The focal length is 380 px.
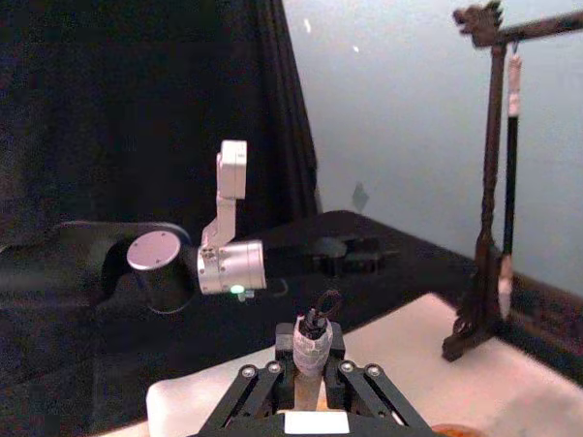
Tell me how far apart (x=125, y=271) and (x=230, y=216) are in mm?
188

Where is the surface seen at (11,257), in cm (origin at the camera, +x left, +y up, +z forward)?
(30.2, -4.2, 40.7)

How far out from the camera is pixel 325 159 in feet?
3.34

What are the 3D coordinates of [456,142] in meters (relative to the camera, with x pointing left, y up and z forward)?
(-0.270, 0.124, 0.621)

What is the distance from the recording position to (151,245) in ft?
1.37

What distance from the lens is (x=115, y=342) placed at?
1.895ft

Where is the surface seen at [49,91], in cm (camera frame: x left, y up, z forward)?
(49.1, 25.8, 76.3)

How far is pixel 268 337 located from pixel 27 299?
0.957 feet

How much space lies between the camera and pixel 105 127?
2.714ft

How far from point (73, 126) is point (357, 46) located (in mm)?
616

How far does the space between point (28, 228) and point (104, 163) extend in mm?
201

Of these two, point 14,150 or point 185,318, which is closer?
point 185,318

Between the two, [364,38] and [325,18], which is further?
[325,18]

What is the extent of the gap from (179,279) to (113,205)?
1.762 ft

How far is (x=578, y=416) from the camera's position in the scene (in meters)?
0.35

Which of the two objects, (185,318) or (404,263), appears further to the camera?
(404,263)

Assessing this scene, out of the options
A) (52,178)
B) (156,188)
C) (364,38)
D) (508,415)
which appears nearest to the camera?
(508,415)

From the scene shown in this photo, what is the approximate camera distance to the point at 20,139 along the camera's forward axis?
0.75 metres

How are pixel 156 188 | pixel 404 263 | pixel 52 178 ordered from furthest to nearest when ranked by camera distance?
pixel 156 188
pixel 52 178
pixel 404 263

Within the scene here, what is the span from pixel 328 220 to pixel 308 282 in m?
0.31

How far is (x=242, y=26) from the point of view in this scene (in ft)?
3.11

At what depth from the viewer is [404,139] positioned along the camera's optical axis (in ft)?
2.39

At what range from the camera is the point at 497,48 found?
13.33 inches
